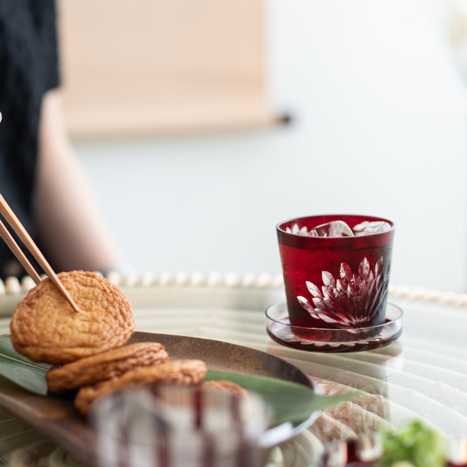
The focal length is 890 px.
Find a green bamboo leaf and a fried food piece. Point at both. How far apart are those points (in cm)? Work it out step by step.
Green bamboo leaf: at (283, 395), depth ≈ 52.4 cm
Fried food piece: at (144, 379), depth ≈ 51.7 cm
Difference across the image ≈ 8.2 cm
Depth difference = 52.4 - 51.7 = 0.7 cm
Straight-line distance = √(difference across the image² + depth difference²) = √(8.2² + 0.7²) = 8.2 cm
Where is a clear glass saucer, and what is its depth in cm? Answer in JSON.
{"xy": [332, 335], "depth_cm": 65.2}
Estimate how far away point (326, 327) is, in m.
0.661
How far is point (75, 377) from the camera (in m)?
0.541
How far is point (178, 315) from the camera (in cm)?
76.3
